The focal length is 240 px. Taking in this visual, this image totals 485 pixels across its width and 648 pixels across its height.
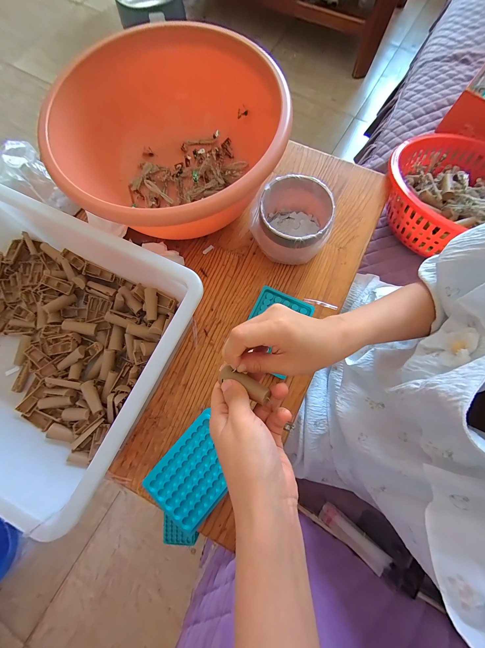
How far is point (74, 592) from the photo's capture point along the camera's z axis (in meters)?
0.738

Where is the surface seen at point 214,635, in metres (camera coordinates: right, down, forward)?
(-0.029, 0.320, 0.248)

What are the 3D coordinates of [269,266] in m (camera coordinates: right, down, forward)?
(0.049, -0.105, 0.440)

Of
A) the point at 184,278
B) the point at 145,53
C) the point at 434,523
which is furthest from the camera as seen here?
the point at 145,53

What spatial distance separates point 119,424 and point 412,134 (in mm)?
890

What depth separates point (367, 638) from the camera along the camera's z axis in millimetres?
251

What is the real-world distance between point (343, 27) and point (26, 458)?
1948mm

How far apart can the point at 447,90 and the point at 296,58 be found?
3.558ft

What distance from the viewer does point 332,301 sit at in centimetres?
42.3

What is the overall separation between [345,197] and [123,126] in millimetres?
433

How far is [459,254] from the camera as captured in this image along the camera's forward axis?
23.6 centimetres

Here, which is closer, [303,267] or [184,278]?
[184,278]

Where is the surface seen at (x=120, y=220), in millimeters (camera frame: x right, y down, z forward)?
(-159, -133, 313)

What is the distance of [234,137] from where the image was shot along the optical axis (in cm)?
47.9

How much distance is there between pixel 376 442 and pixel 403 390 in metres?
0.075

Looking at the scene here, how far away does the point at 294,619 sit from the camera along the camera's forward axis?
131mm

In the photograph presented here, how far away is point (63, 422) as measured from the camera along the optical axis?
36.2cm

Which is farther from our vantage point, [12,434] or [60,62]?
[60,62]

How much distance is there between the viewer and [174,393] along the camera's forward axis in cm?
39.2

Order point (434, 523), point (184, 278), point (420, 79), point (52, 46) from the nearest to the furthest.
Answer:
point (434, 523) → point (184, 278) → point (420, 79) → point (52, 46)

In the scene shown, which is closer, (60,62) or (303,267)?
(303,267)

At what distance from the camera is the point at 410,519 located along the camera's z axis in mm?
211

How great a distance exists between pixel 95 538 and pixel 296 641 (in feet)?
3.227
